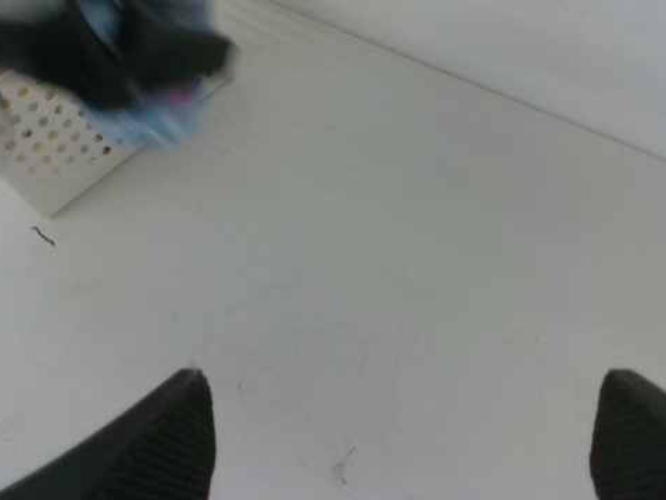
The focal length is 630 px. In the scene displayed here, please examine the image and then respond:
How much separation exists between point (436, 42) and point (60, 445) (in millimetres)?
466

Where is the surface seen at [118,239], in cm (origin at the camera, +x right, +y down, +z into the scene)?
(-18.0, -0.9, 53.7)

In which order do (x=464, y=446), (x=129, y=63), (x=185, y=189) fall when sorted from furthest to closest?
(x=185, y=189)
(x=464, y=446)
(x=129, y=63)

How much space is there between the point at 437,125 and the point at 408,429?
288mm

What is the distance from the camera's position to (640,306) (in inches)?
18.10

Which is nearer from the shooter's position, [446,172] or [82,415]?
[82,415]

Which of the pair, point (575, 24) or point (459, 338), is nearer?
point (459, 338)

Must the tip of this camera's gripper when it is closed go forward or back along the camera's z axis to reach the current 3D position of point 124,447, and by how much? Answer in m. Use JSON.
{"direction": "back", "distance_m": 0.031}

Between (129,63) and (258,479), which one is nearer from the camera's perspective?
(129,63)

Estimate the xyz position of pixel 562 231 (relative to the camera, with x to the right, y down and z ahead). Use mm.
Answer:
(187, -15, 503)

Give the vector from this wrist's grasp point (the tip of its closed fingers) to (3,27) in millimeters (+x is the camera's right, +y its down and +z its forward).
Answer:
(-141, -120, 134)

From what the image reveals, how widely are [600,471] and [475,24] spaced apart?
1.675ft

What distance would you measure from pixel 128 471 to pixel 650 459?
0.076m

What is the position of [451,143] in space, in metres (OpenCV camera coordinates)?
(0.108, -0.096, 0.566)

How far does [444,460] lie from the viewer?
1.347 ft

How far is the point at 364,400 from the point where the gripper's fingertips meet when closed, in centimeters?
32.8

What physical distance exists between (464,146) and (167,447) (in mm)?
504

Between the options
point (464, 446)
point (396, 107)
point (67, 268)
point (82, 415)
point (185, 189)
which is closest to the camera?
point (464, 446)

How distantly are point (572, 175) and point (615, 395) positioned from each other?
0.464 m

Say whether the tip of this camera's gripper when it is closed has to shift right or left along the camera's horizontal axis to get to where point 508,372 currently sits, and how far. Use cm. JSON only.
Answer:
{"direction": "right", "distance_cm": 11.2}

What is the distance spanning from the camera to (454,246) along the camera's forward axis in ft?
1.654

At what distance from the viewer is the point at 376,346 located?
1.511ft

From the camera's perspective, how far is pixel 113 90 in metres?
0.266

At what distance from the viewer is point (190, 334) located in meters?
0.480

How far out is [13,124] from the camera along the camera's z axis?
0.466 meters

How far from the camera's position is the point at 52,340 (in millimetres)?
487

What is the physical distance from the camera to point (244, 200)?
54.9 cm
